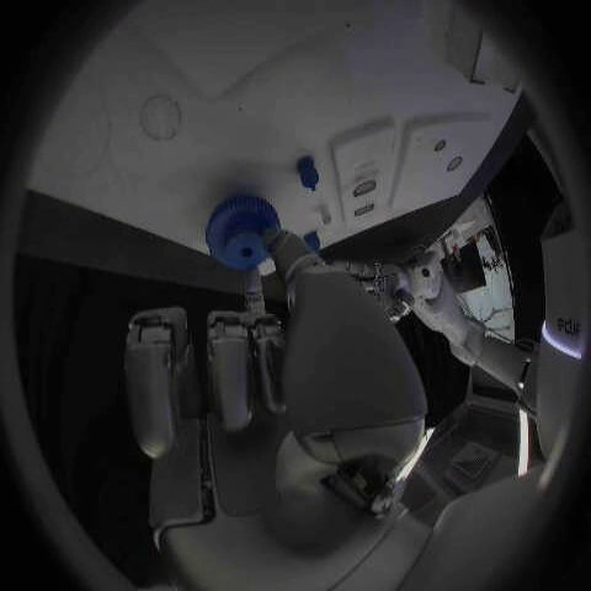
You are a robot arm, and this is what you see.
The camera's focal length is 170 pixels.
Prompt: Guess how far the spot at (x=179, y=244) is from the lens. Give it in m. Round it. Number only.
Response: 0.15

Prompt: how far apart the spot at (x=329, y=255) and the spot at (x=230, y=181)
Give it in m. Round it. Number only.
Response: 0.25

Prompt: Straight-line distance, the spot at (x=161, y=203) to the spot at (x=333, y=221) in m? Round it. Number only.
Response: 0.19

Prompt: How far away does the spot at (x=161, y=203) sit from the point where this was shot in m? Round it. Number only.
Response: 0.10

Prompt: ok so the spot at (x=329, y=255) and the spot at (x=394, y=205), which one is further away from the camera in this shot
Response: spot at (x=329, y=255)

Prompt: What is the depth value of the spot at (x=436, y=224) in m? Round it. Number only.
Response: 0.30

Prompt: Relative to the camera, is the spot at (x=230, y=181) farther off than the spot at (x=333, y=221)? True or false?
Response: False

